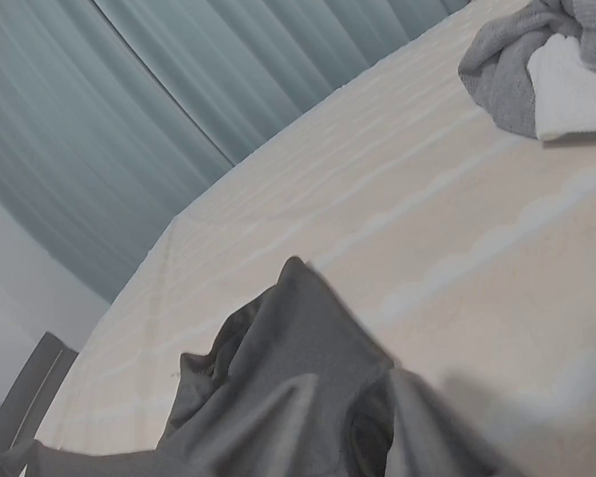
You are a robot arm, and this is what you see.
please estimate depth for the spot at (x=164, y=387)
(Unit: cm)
26.0
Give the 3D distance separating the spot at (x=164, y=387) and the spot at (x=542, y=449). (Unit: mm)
292
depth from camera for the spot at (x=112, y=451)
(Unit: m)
0.242
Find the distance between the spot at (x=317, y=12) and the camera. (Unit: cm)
102.0
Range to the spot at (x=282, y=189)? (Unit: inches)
17.6
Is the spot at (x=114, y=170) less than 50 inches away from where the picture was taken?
no
